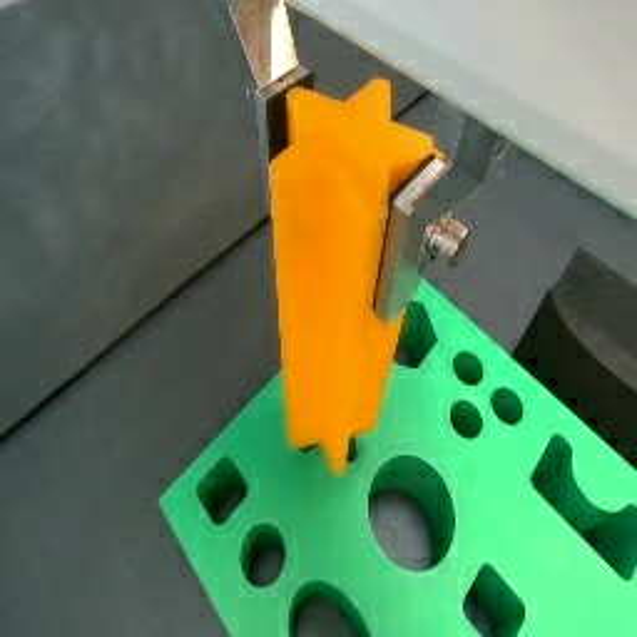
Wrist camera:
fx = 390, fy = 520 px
The range from the camera to the green block seen at column 260, row 523 is 9.3 inches.
Checking the surface at column 359, row 449 against the surface at column 284, row 212, the farther from the camera turns out to be the surface at column 359, row 449.
The green block seen at column 260, row 523 and the surface at column 284, row 212 are 6.4 inches apart.
Seen from the camera, of the surface at column 446, row 399 and the surface at column 197, row 207 the further one is the surface at column 197, row 207.
